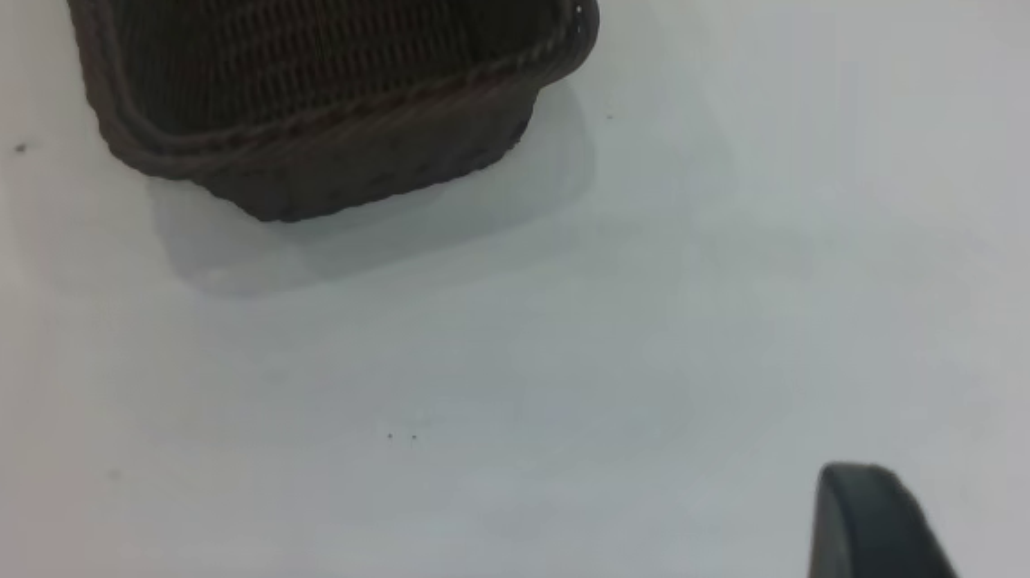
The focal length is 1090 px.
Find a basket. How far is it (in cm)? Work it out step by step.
Location: (330, 128)
Edge pixels: (72, 26), (598, 26)
Apparent span = 598 - 72 = 526 px
True span ~ 20.4 cm
Depth = focal length * true span / apparent span = 1090 * 20.4 / 526 = 42.3 cm
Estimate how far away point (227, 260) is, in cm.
49.6
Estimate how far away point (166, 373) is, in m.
0.465
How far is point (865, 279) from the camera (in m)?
0.509
